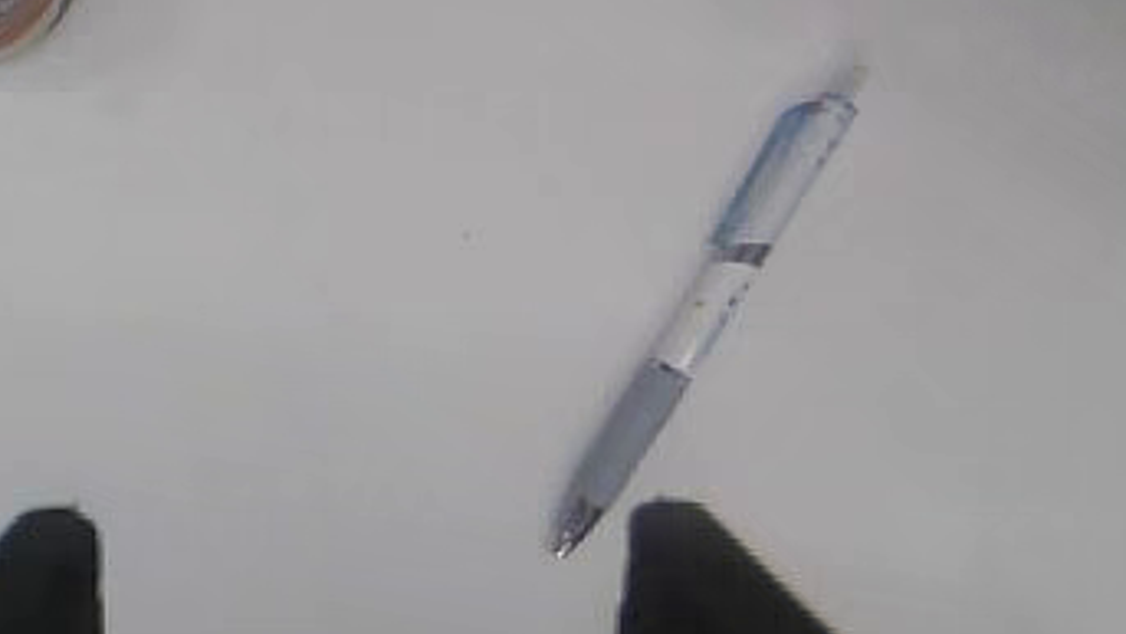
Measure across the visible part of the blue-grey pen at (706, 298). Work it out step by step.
Physical size ≈ 14.3 cm
Edge pixels: (555, 549), (838, 82)
Size in the image = sqrt((838 - 555)^2 + (549 - 82)^2) = 546 px
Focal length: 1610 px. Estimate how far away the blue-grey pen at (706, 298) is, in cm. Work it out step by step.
Depth = focal length * physical size / size in the image = 1610 * 14.3 / 546 = 42.2 cm
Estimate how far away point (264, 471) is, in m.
0.419
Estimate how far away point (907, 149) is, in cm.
42.6
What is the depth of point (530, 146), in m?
0.427
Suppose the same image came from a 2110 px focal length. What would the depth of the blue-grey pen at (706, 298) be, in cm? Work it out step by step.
Depth = focal length * physical size / size in the image = 2110 * 14.3 / 546 = 55.3 cm
